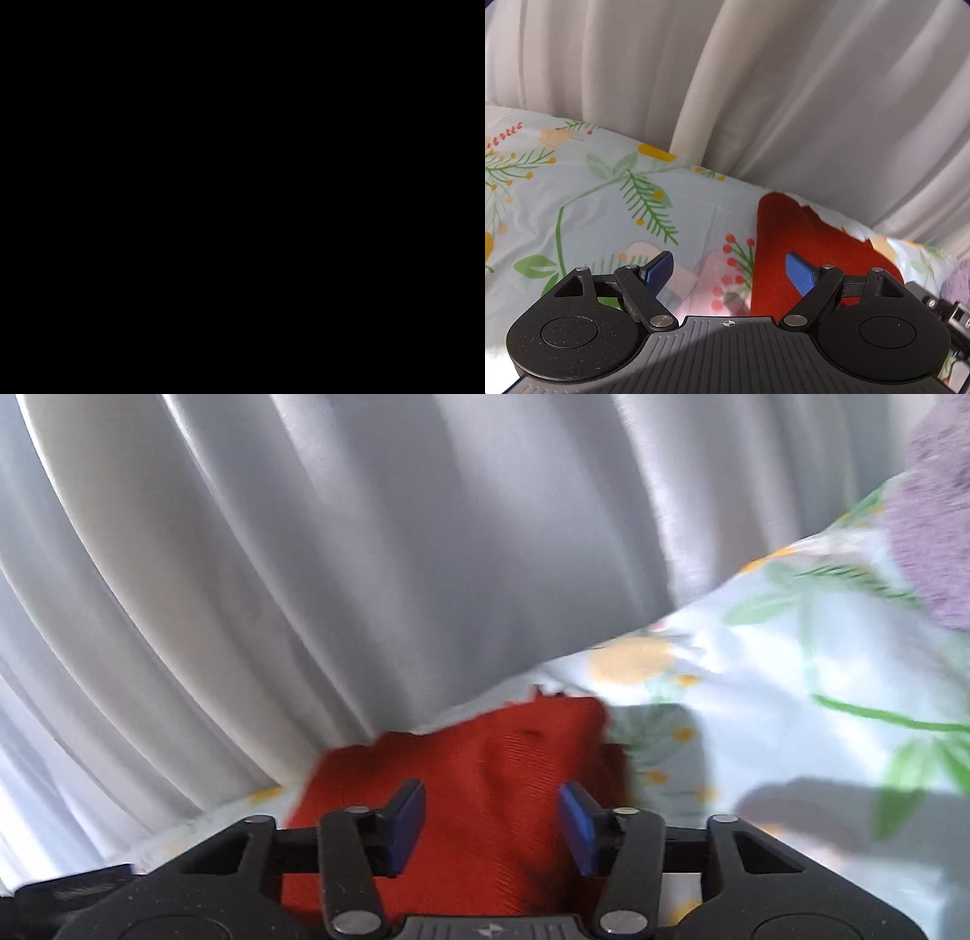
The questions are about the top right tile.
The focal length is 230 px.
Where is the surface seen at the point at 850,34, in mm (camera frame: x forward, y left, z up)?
(205, -156, 215)

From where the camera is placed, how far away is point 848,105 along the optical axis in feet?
0.934

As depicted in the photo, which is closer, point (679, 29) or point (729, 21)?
point (729, 21)

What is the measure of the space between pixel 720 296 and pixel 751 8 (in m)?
0.314

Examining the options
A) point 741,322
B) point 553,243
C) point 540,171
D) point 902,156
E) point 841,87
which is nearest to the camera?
point 741,322

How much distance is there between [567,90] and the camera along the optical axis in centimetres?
29.7

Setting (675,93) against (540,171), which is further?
(675,93)

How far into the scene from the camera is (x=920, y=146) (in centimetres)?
29.6

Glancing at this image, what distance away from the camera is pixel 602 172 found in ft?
0.869

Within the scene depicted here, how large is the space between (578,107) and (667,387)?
429 mm

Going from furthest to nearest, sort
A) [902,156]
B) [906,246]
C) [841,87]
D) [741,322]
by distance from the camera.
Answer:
[906,246] > [902,156] > [841,87] > [741,322]

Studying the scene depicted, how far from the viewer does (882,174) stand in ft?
1.188

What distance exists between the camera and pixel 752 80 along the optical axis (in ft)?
0.935

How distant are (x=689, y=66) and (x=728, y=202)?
196mm

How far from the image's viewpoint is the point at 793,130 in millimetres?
334

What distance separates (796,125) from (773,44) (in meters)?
0.130

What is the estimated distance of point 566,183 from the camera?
235mm

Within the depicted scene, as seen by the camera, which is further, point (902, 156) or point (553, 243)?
point (902, 156)

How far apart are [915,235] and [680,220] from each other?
1.888 ft

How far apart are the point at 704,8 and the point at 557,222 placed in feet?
1.018

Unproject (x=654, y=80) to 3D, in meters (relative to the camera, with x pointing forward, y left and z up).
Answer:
(0.288, 0.111, 0.175)

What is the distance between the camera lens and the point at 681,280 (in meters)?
0.218

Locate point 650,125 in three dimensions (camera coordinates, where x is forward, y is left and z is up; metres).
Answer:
(0.344, 0.132, 0.124)
